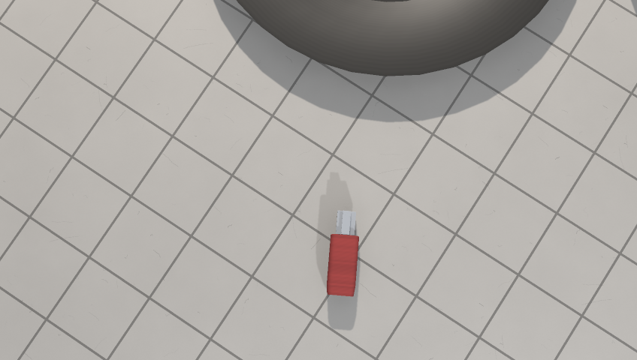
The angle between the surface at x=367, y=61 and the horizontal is 11°.
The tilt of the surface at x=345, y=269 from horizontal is 0°.
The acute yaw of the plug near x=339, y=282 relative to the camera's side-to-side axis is 85°.
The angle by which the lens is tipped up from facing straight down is 7°.
